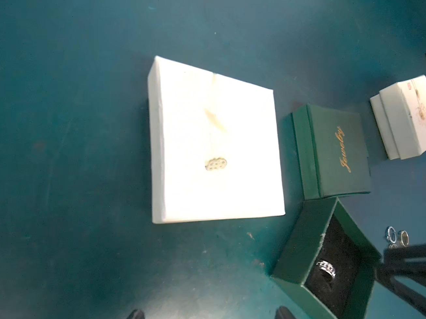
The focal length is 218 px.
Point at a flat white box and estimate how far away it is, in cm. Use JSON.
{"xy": [215, 142], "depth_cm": 13.1}
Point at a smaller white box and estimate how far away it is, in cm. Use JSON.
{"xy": [408, 118], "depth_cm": 26.0}
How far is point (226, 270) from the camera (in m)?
0.16
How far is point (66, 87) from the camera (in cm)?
13.1
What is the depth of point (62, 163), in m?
0.13
